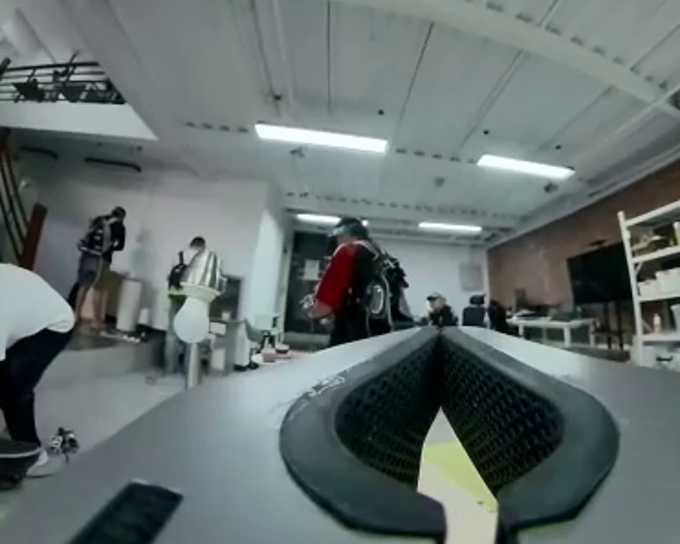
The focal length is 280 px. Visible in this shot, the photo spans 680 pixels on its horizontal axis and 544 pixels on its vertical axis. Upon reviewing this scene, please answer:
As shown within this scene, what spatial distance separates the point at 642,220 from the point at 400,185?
3.405 m

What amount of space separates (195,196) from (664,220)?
6418 millimetres

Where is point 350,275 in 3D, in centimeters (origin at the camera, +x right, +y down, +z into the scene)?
(5.7, 2.1, 154.6)

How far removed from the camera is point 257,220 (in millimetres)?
4449

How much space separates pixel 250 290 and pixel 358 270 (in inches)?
121.69

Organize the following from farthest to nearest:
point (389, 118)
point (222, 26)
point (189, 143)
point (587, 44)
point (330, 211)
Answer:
1. point (330, 211)
2. point (189, 143)
3. point (389, 118)
4. point (222, 26)
5. point (587, 44)

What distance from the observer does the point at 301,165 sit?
3900mm

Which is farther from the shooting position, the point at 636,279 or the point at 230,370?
the point at 230,370

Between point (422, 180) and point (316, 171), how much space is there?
1.604m

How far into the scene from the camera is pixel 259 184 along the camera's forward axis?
4533mm

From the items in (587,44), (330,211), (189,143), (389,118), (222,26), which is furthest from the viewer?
(330,211)

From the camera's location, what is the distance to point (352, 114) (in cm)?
254.3

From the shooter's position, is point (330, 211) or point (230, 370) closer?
point (230, 370)

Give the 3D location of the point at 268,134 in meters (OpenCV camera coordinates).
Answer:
(-0.719, -1.213, 2.438)

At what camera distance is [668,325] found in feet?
5.324

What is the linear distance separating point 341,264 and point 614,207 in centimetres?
401.6

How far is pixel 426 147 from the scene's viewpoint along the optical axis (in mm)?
2944

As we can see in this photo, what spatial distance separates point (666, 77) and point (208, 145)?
17.385 feet

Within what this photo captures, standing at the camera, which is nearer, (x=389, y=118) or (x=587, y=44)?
(x=587, y=44)

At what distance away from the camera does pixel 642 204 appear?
213.7cm

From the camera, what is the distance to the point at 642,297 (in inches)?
73.11

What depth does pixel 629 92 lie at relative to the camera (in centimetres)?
108.1

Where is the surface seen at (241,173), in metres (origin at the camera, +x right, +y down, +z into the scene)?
(-1.659, -1.504, 4.441)
